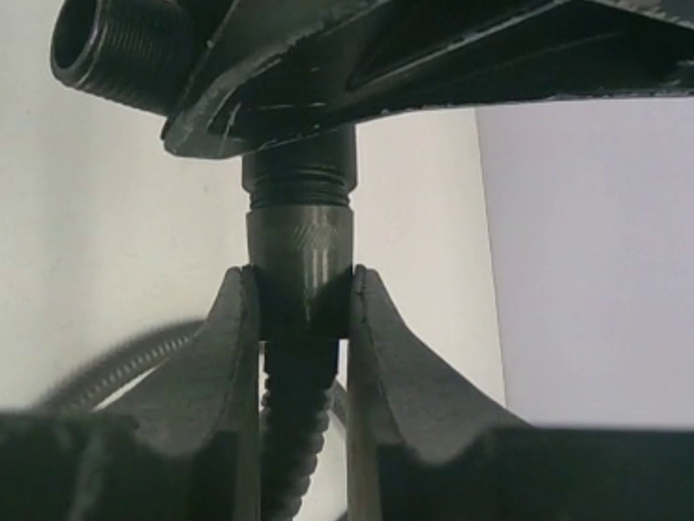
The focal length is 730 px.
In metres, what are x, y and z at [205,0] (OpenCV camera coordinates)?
(-0.020, -0.037, 0.102)

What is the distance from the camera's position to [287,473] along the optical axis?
13.5 cm

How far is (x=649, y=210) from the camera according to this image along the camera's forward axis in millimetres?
633

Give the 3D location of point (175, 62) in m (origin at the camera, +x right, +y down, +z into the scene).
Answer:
(-0.027, -0.031, 0.112)

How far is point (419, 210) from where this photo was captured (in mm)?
590

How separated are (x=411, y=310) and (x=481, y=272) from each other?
0.151m

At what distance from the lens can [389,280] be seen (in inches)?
21.16

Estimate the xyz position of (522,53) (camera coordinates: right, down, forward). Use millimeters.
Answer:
(28, -33, 117)

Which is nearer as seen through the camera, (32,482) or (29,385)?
(32,482)

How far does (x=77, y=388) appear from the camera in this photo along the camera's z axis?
29.9 centimetres

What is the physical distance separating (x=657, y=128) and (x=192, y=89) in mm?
594

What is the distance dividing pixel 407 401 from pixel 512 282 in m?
0.634

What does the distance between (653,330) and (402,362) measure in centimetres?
59.6

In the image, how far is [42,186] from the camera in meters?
0.289

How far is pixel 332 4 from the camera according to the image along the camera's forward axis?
3.10 inches

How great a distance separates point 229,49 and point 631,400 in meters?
0.621

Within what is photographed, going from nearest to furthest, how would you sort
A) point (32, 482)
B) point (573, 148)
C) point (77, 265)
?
point (32, 482) < point (77, 265) < point (573, 148)

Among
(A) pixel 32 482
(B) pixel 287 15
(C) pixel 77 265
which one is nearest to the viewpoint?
(A) pixel 32 482

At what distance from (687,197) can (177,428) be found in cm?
62.2

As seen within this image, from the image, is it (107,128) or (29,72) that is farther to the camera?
(107,128)

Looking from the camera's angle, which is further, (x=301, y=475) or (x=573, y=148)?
(x=573, y=148)

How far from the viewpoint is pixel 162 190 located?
348 mm

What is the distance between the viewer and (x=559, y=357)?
678 millimetres
